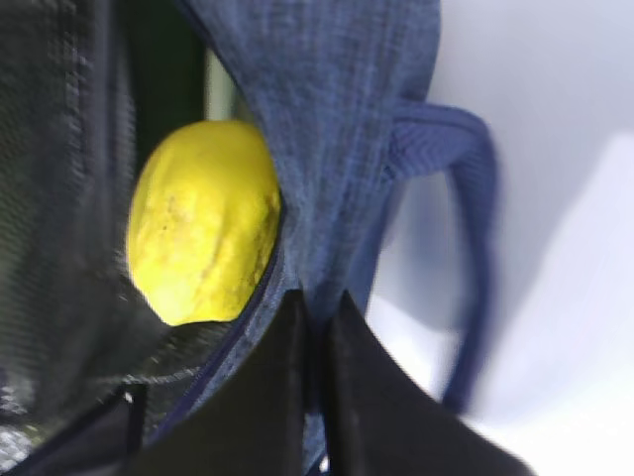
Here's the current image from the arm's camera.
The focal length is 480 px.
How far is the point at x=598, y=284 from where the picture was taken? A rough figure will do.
Depth: 0.14 meters.
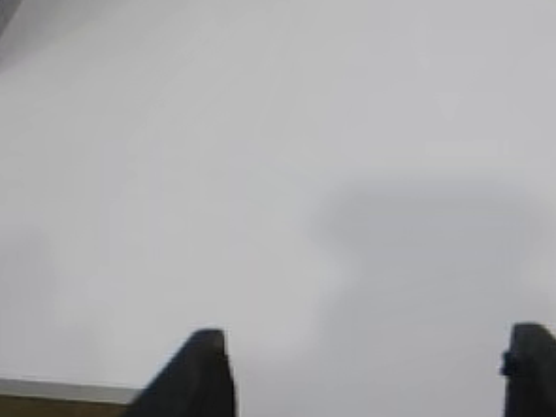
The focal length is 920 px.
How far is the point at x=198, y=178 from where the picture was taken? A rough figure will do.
Depth: 0.42 meters.
